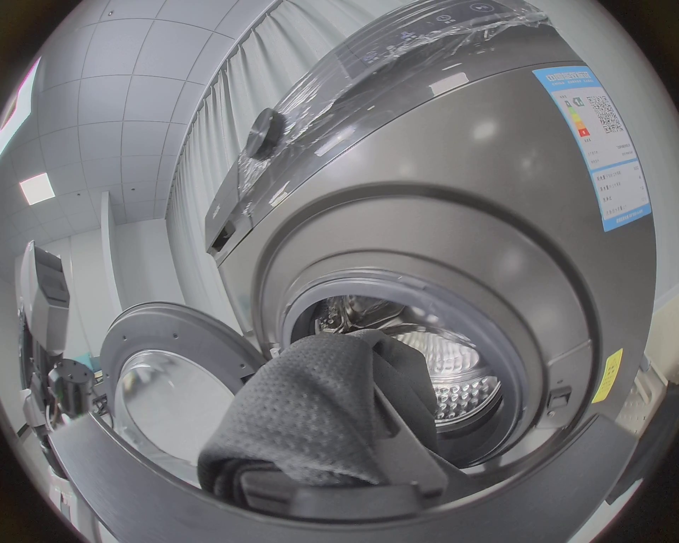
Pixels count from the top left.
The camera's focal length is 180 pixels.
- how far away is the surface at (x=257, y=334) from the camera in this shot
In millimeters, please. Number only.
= 316
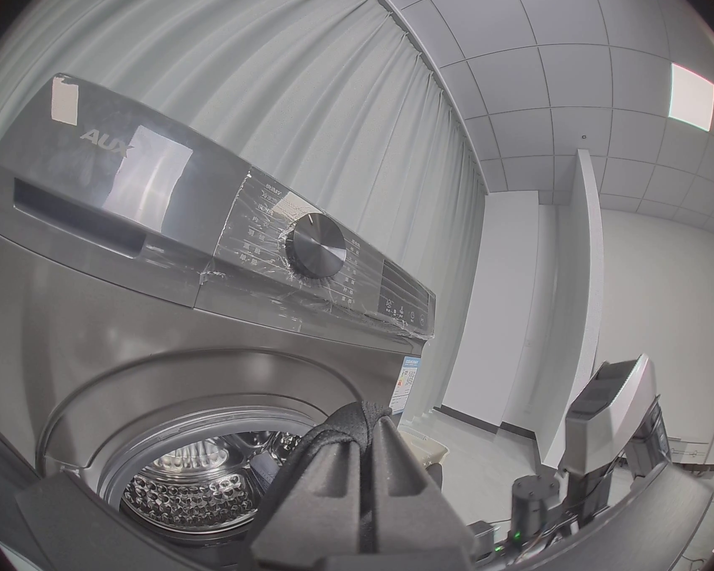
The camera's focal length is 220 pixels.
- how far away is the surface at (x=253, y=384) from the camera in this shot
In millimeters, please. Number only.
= 186
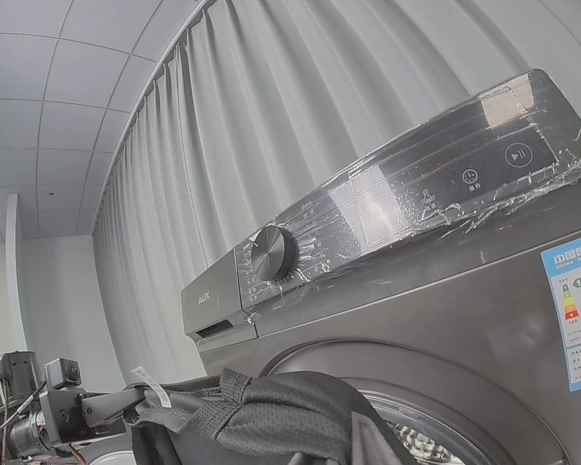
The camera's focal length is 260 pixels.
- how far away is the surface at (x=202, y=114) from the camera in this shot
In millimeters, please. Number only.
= 1433
